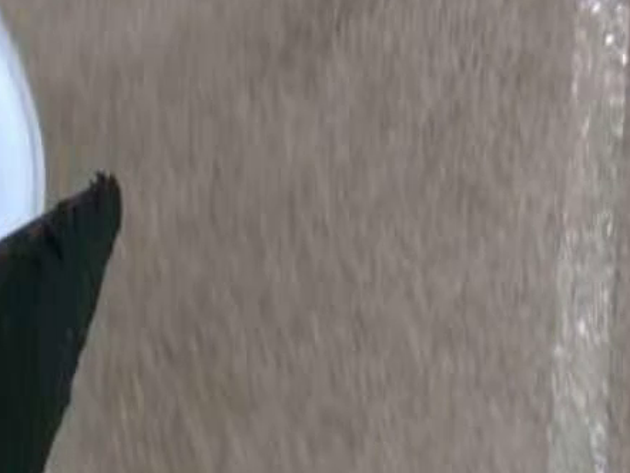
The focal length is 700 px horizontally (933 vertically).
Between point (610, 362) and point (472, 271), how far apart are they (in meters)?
0.096

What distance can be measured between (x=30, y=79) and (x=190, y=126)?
0.057 meters

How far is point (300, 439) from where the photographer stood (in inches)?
10.97

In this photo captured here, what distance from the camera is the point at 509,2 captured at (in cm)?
34.6

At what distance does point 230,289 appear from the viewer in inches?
10.68

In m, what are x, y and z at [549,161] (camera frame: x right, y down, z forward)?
(0.121, -0.029, 0.349)

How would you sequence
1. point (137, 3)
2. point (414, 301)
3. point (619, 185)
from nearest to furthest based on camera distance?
1. point (137, 3)
2. point (414, 301)
3. point (619, 185)

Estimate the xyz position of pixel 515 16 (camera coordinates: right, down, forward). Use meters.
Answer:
(0.103, -0.085, 0.347)

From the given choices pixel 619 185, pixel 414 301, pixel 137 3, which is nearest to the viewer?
pixel 137 3

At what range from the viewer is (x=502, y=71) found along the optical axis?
34.0 centimetres

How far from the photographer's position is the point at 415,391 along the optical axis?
30.4 centimetres

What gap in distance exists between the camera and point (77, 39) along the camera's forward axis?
25.3 centimetres

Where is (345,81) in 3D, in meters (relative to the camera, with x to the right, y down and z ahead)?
(0.014, -0.051, 0.301)

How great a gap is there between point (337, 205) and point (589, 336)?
15.2 centimetres

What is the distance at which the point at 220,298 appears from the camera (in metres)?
0.269

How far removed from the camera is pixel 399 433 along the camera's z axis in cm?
29.9

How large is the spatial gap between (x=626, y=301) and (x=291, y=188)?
0.652ft

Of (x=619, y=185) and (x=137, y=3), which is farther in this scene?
(x=619, y=185)

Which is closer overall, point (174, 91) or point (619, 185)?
point (174, 91)

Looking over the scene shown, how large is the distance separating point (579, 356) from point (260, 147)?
185 mm

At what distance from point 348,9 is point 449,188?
0.254ft

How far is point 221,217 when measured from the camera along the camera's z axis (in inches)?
10.69
